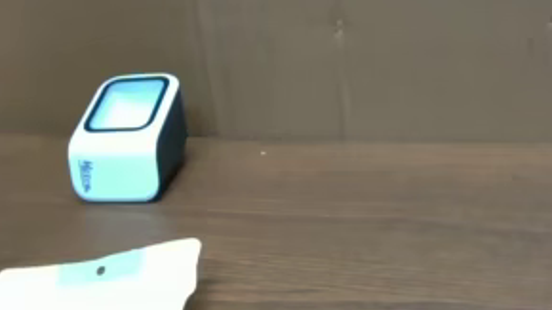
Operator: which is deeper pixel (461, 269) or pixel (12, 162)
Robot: pixel (12, 162)
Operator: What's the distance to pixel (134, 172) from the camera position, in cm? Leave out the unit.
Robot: 56.1
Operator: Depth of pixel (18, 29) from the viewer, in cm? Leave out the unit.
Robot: 75.5
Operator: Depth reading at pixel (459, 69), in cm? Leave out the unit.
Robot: 58.9
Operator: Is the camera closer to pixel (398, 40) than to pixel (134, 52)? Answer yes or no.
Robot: Yes.
